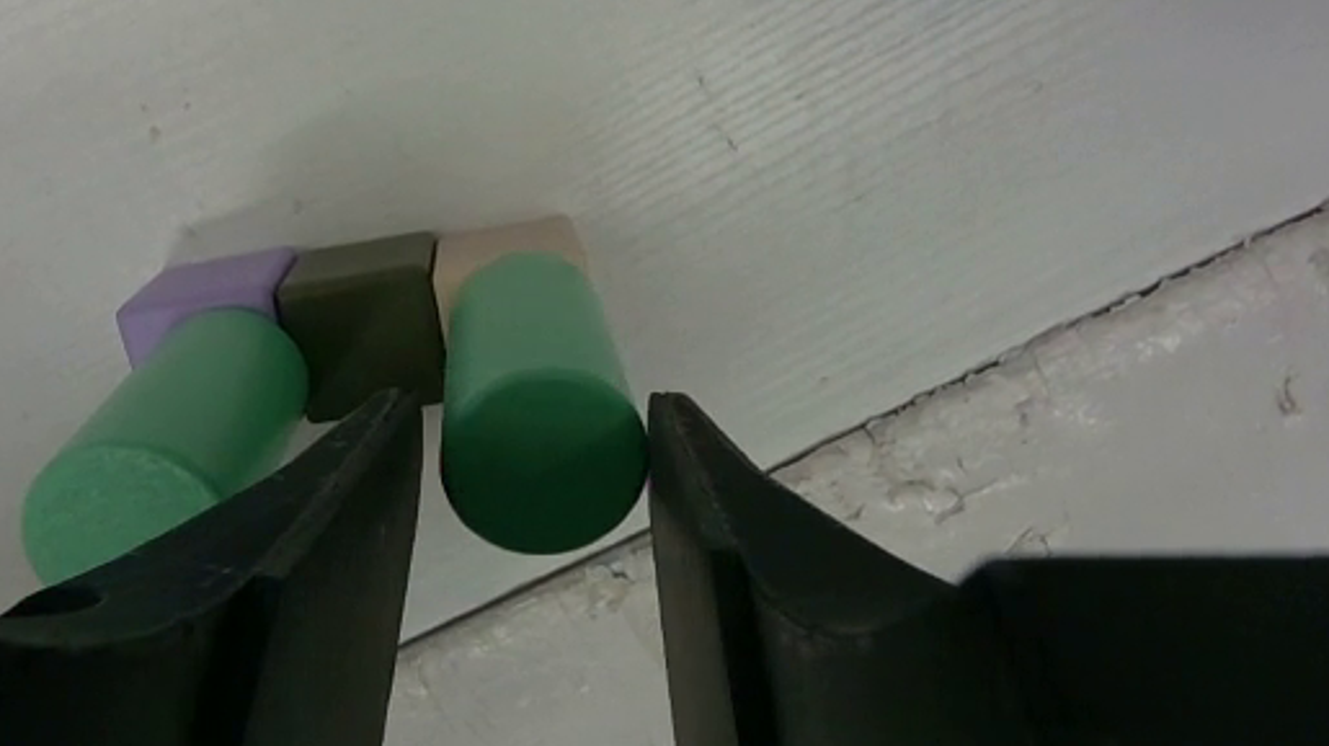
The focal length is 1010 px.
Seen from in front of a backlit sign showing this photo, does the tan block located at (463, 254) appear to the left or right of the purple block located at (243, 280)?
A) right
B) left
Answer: A)
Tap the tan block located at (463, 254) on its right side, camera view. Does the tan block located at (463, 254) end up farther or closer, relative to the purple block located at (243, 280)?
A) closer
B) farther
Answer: A)
